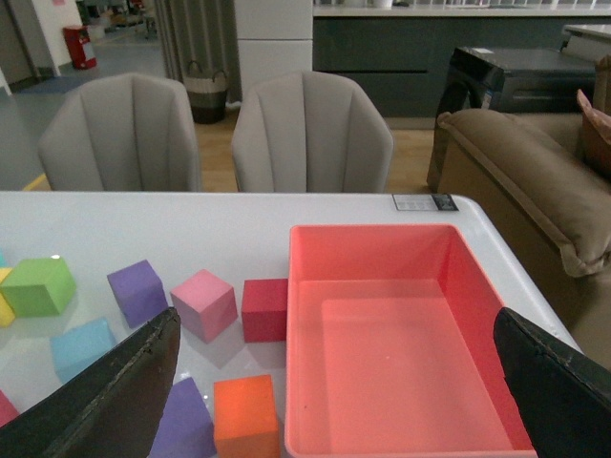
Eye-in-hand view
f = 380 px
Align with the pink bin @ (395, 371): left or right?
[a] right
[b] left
[a] right
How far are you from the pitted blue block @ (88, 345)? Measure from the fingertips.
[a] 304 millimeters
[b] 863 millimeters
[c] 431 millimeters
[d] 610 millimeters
[c] 431 millimeters
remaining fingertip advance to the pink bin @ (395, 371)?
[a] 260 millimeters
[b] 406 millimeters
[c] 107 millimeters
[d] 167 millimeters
[a] 260 millimeters
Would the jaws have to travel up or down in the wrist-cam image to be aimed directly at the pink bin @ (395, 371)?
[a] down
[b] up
[a] down
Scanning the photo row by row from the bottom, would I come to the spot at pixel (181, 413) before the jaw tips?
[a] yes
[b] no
[a] yes
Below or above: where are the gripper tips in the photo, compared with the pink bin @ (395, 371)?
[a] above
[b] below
[a] above
